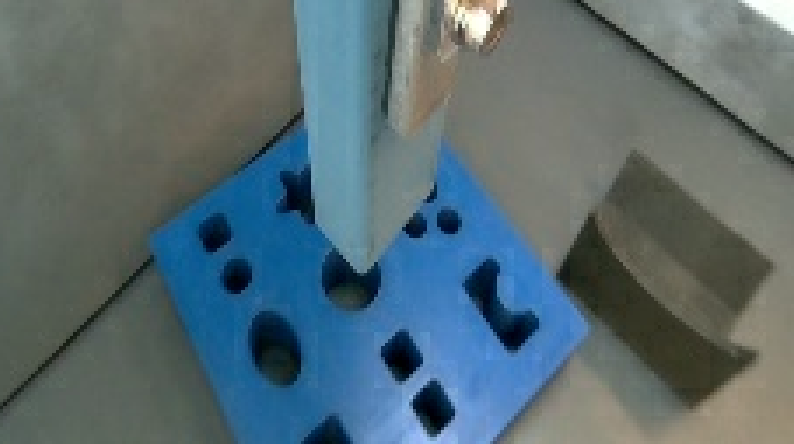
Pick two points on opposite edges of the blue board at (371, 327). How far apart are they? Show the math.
Physical size ≈ 22.7 cm
Edge pixels: (235, 430), (509, 225)
Size in pixels = sqrt((509 - 235)^2 + (430 - 225)^2) = 342 px
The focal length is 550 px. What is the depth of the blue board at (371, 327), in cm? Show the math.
Depth = focal length * physical size / size in pixels = 550 * 22.7 / 342 = 36.5 cm
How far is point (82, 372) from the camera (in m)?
0.415
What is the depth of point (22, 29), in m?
0.384
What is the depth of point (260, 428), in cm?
34.8
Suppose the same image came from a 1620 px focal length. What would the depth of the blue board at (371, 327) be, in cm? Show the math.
Depth = focal length * physical size / size in pixels = 1620 * 22.7 / 342 = 107.5 cm
